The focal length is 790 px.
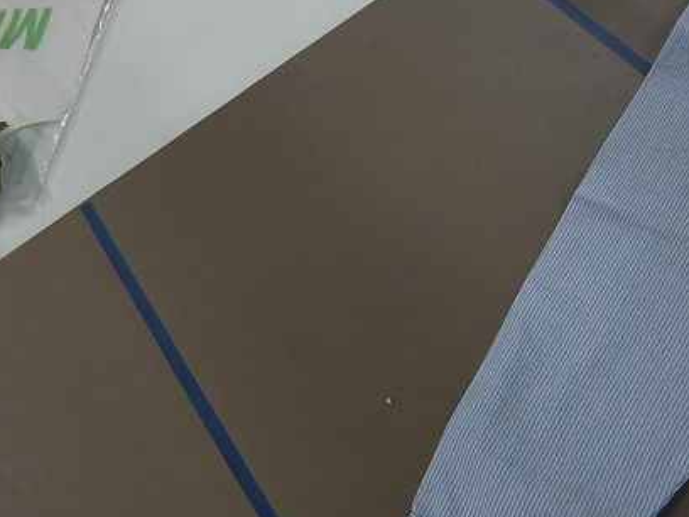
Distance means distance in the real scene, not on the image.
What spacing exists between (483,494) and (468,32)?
0.359 m

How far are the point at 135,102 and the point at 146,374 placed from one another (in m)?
0.364

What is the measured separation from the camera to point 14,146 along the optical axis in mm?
837

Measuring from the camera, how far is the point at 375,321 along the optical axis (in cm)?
53.9

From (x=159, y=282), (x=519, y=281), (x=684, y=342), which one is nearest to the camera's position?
(x=684, y=342)

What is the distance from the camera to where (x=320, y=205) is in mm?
591

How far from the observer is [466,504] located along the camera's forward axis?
1.544ft

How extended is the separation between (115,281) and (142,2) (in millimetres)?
418

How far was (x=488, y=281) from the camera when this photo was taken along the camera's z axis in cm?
53.1

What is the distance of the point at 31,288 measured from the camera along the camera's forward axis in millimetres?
624

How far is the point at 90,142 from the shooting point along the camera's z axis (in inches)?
32.18

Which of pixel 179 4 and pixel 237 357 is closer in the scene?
pixel 237 357

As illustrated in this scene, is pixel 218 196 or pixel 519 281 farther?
pixel 218 196

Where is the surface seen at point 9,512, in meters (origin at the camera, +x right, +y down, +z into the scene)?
(-0.226, 0.171, 0.547)

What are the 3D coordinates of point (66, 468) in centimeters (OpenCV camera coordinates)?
(-18.9, 14.3, 55.0)

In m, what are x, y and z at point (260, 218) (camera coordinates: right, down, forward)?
(-0.063, -0.030, 0.599)

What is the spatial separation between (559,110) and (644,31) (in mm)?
95

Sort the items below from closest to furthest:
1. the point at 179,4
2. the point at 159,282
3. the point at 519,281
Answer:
the point at 519,281 < the point at 159,282 < the point at 179,4

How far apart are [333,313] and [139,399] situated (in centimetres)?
14.8

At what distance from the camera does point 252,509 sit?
19.90 inches

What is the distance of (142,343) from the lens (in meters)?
0.577

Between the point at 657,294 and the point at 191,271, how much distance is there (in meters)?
0.330

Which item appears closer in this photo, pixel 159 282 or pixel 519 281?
pixel 519 281
